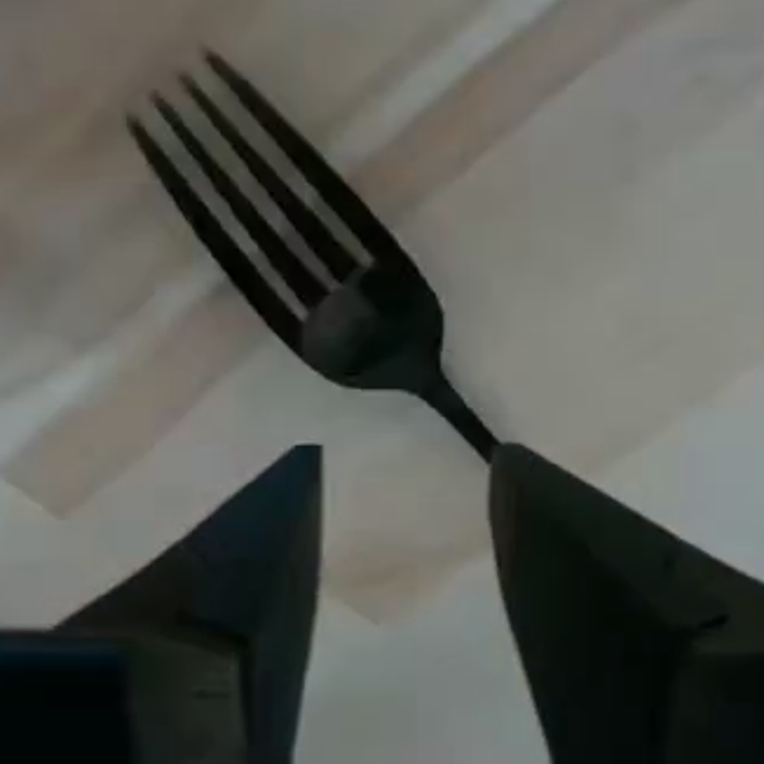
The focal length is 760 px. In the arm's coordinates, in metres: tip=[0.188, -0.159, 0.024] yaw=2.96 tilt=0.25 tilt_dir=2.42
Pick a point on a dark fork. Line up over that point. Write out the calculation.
Dark fork: at (366, 329)
Where the gripper would land: (374, 393)
Gap right in the picture ≈ -0.002 m
Gap up in the picture ≈ 0.013 m
Picture right, in the arm's axes = (cos(yaw), sin(yaw)) = (cos(2.96), sin(2.96)) = (-0.984, 0.181)
Picture up, in the arm's axes = (-sin(yaw), cos(yaw)) = (-0.181, -0.984)
Move = gap right × picture right + gap up × picture up = -0.002 × (-0.984, 0.181) + 0.013 × (-0.181, -0.984) = (0.000, -0.013) m
Goal = tip + move = (0.188, -0.159) + (0.000, -0.013) = (0.188, -0.172) m
Length of the move = √(0.000² + (-0.013)²) = 0.013 m
Lined up before moving (within 0.02 m)? 0.013 < 0.02, so yes
